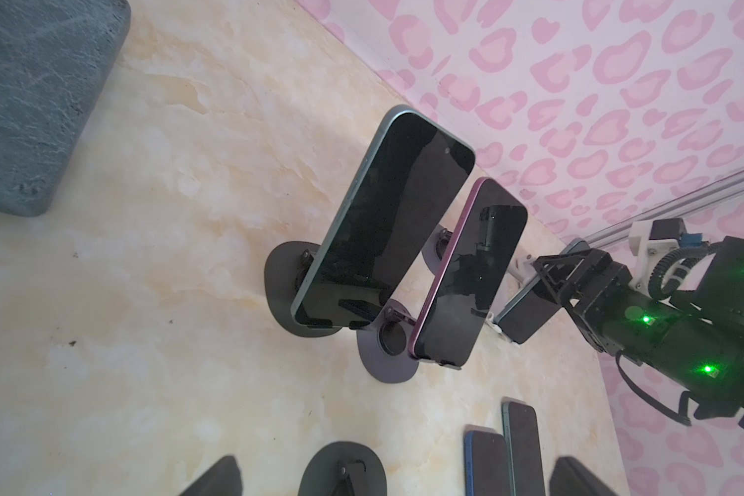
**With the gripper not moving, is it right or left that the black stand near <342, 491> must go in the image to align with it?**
right

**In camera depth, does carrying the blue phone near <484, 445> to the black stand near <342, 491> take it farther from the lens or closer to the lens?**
closer

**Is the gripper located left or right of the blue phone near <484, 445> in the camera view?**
left

